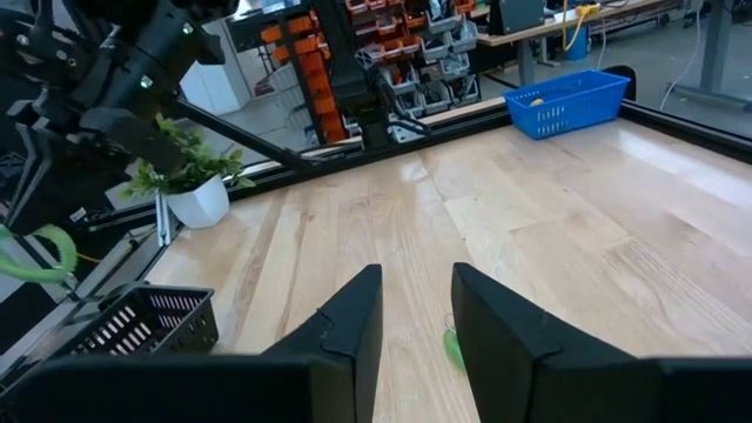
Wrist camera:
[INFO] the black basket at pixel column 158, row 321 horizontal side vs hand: Left.
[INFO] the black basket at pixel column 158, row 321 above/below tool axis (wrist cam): 185 mm down.
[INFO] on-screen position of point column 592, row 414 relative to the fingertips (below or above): Below.
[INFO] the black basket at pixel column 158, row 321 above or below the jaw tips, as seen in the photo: Below.
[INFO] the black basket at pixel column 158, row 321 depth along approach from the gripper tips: 229 mm.
